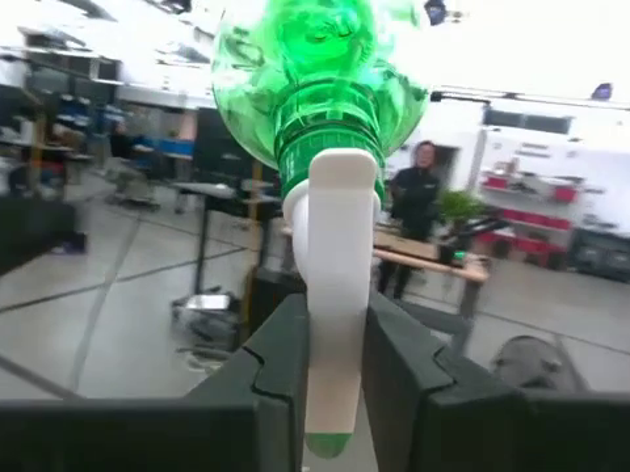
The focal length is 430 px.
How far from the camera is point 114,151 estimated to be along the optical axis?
18.167ft

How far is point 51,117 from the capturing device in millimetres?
4340

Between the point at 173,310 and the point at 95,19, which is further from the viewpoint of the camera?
the point at 95,19

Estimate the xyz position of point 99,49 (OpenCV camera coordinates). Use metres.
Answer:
(-2.723, -2.359, 5.180)

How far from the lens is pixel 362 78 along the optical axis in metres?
0.137

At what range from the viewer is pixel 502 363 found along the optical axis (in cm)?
248.3

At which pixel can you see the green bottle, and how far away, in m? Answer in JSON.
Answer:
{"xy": [314, 58], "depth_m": 0.137}

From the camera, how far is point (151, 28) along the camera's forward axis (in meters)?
5.280

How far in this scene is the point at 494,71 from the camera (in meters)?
4.901

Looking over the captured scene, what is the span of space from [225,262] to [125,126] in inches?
101.58

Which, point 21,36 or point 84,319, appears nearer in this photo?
point 84,319

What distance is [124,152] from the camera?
556.7 centimetres

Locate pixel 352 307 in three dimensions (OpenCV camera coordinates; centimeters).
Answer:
(0.8, 1.6, 9.6)

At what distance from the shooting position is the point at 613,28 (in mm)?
4569

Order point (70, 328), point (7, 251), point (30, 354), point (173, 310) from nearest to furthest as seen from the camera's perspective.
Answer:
point (7, 251) < point (30, 354) < point (70, 328) < point (173, 310)

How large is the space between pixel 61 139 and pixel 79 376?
3.277 metres

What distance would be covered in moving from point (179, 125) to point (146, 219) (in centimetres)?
145.0

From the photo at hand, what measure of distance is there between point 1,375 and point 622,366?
438.3 cm
